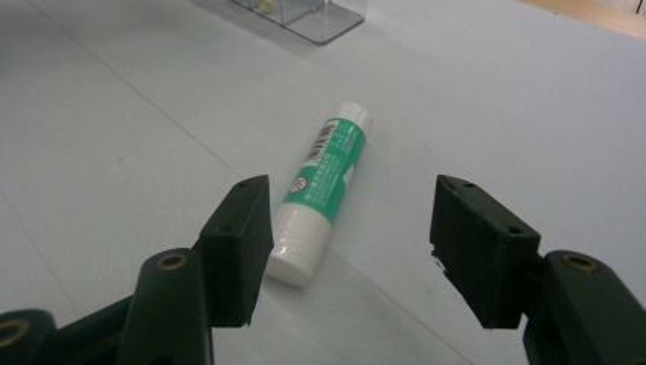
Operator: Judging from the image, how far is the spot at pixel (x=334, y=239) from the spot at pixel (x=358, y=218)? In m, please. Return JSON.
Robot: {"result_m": 0.017}
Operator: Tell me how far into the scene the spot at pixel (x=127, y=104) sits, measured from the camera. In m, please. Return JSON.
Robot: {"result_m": 0.216}
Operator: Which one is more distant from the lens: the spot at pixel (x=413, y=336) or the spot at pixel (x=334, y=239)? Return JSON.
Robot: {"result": "spot at pixel (x=334, y=239)"}
